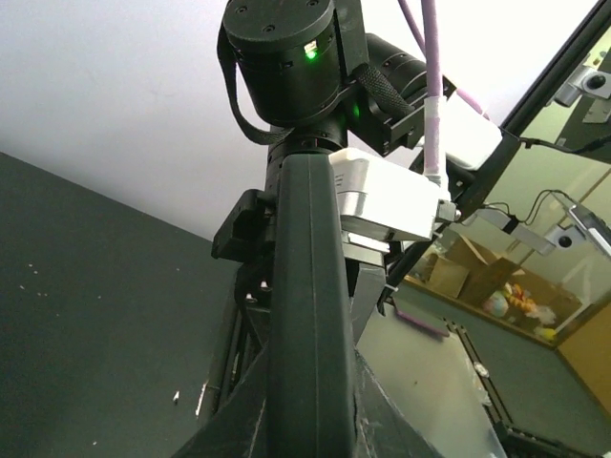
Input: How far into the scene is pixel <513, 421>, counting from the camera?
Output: 73.8 cm
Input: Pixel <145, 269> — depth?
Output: 58.4 cm
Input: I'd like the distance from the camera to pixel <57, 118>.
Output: 66.4 cm
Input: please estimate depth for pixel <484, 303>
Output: 318.9 cm
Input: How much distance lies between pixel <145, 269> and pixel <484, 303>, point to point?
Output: 320.0 cm
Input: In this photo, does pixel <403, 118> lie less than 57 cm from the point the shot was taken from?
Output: yep
